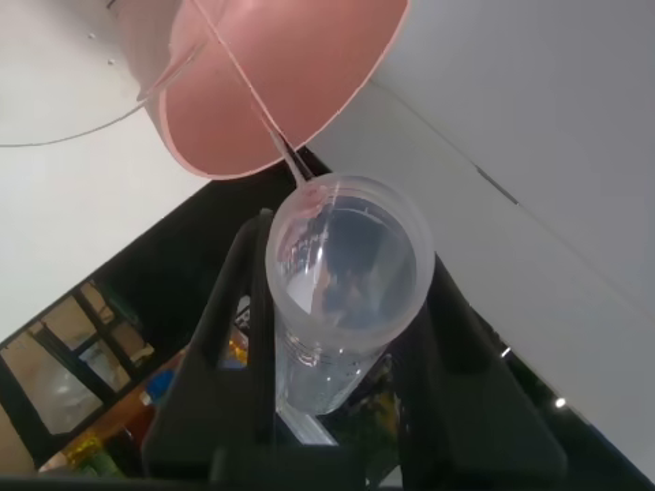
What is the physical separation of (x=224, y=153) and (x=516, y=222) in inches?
11.26

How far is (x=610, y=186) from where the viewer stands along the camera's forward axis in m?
0.30

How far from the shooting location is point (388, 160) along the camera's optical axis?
0.50 m

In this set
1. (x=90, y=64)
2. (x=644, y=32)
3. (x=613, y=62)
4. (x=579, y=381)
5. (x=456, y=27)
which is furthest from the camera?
(x=579, y=381)

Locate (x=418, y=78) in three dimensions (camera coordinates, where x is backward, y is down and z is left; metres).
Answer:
(-0.377, -0.139, -0.075)

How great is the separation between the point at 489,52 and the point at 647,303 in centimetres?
22.3

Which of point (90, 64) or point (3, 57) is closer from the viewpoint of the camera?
point (3, 57)

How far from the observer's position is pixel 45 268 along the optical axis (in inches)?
11.57

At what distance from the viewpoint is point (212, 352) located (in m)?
0.08

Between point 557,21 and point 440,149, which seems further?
point 440,149

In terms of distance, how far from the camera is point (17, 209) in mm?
236

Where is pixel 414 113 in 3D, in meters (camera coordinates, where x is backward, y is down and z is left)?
(-0.416, -0.121, -0.078)

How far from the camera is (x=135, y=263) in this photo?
2.725 ft

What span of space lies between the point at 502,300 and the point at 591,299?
0.12m

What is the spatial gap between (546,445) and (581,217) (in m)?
0.32

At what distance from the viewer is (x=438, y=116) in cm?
39.1

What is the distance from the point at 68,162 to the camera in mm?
240

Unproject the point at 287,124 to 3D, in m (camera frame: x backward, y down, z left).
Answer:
(-0.261, -0.071, 0.024)

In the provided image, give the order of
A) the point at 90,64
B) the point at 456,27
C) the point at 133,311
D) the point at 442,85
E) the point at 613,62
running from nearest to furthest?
the point at 90,64, the point at 613,62, the point at 456,27, the point at 442,85, the point at 133,311

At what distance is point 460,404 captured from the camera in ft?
0.24

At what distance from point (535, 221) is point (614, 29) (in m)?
0.18

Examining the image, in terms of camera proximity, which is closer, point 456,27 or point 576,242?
point 456,27

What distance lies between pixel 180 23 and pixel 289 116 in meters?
0.12
